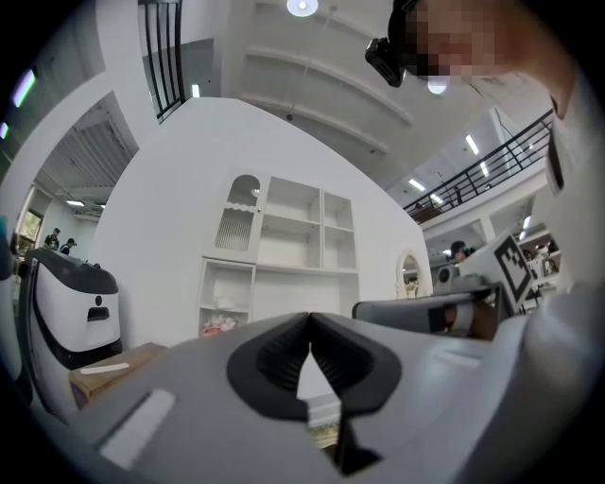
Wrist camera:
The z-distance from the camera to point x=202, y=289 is 644 mm.
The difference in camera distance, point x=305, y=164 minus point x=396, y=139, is -2998 mm.
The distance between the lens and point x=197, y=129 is 1155 mm.
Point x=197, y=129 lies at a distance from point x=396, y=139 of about 6658 mm.
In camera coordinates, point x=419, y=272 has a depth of 1618 mm.
